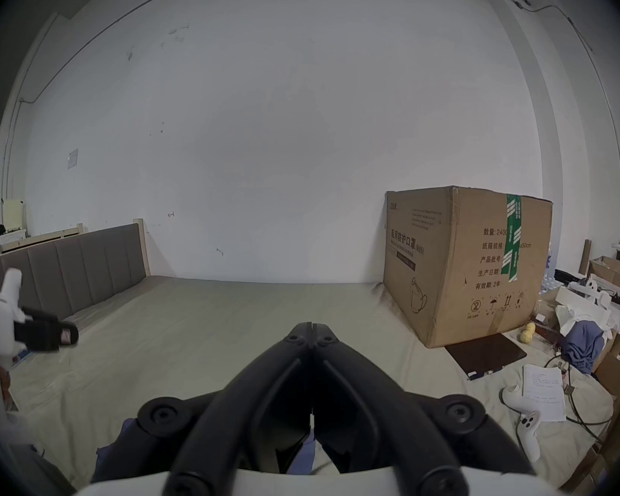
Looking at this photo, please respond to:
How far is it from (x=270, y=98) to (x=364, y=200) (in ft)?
2.525

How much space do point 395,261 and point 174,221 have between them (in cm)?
126.4

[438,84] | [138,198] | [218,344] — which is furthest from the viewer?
[138,198]

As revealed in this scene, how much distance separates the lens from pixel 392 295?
980mm

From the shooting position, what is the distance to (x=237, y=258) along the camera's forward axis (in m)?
1.169

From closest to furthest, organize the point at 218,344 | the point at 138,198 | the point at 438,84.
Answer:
the point at 218,344 → the point at 438,84 → the point at 138,198

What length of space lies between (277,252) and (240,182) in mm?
431

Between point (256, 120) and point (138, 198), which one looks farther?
point (138, 198)

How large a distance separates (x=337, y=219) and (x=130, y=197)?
1390 millimetres

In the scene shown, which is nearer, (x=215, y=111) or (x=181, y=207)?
(x=215, y=111)

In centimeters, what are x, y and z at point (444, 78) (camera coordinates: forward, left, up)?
(86.6, -83.9, 103.0)

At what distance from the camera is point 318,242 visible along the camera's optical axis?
3.727ft

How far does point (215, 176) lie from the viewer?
107.4 centimetres

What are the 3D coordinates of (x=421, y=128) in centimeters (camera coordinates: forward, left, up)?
(96.7, -62.9, 65.9)

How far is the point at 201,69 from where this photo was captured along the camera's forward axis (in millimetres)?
917

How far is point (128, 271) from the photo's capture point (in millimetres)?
990

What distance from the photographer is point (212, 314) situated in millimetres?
797

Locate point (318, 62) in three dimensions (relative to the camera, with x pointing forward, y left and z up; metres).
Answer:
(0.908, -0.051, 1.046)

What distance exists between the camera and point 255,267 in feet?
3.858

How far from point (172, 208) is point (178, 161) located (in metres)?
0.289

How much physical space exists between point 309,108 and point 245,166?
0.464 metres

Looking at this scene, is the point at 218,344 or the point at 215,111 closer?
the point at 218,344

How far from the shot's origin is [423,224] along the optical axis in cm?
66.0
